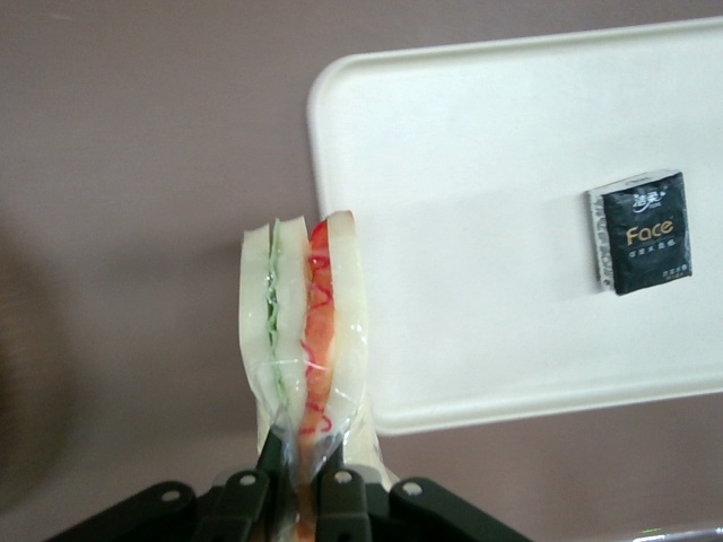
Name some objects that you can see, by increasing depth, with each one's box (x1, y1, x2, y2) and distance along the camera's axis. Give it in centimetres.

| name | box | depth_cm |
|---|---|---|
| black tissue packet | [589, 171, 692, 295] | 28.3 |
| white tray | [308, 18, 723, 434] | 30.1 |

